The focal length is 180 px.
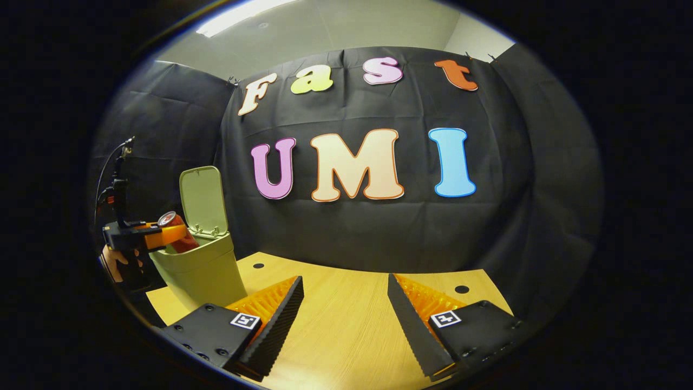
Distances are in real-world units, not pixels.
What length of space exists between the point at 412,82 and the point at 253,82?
103.2 cm

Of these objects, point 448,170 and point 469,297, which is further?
point 448,170

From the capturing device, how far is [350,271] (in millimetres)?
691

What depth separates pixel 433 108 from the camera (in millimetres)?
565

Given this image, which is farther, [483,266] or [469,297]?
[483,266]

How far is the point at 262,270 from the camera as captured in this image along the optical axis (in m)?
0.66

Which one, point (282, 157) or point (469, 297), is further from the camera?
point (282, 157)

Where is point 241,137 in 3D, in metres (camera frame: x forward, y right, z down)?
(0.828, -0.632, -0.420)

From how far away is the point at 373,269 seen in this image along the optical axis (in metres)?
0.69

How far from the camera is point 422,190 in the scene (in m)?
0.60

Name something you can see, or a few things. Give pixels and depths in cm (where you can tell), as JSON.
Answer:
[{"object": "wooden desk", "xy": [346, 325], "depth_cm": 36.0}, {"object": "bin", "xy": [198, 266]}, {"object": "can", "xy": [189, 244]}]

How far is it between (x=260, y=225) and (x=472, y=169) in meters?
1.04

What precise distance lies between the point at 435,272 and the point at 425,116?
29.41 inches

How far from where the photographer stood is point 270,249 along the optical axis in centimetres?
83.0

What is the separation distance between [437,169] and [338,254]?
0.58 m

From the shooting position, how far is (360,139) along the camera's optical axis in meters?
0.66

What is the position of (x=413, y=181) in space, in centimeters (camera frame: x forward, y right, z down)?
(61.4, 25.2, -7.6)

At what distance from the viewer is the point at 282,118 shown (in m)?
0.75
